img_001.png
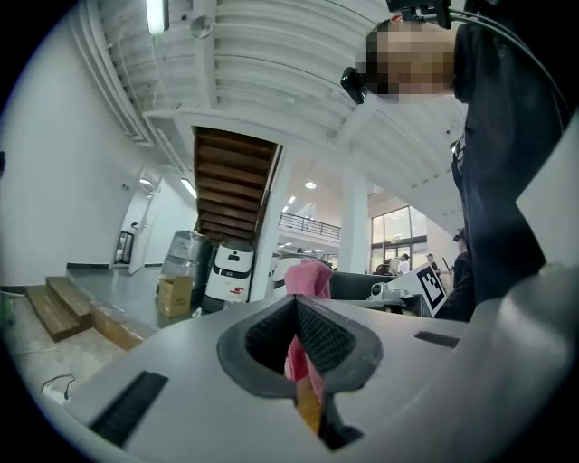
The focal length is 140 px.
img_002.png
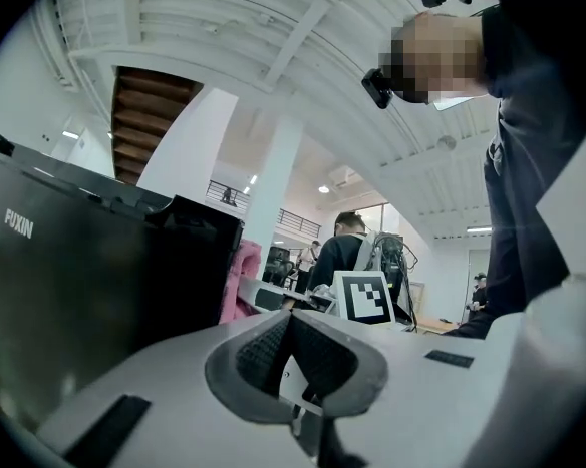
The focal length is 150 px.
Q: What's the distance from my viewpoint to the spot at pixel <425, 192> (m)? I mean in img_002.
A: roughly 2.20 m
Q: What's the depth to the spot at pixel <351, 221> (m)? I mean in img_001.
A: roughly 1.53 m
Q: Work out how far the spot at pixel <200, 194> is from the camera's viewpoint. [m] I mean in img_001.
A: roughly 2.30 m
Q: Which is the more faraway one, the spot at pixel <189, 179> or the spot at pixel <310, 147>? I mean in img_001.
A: the spot at pixel <189, 179>
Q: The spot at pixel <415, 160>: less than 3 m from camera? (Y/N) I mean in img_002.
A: Y
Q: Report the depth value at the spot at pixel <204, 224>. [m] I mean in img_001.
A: roughly 2.79 m
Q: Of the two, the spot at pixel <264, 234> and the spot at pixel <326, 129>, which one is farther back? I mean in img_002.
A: the spot at pixel <326, 129>
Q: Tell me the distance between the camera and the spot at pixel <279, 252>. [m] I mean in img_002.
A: roughly 2.30 m
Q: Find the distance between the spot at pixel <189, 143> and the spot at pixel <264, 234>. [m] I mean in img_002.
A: roughly 1.38 m
